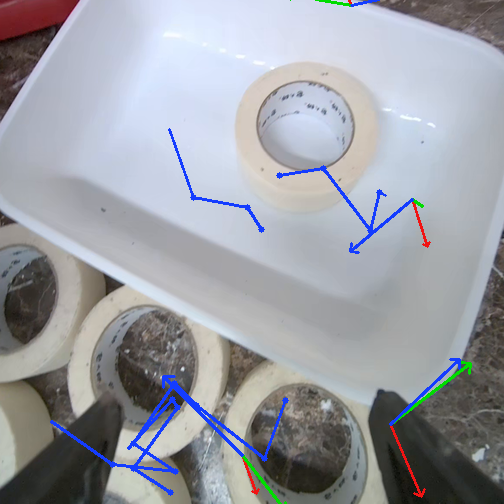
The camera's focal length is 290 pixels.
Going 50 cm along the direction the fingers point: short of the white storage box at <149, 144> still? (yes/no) No
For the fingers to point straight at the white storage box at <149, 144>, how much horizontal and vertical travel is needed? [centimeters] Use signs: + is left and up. (+10.1, +4.1)
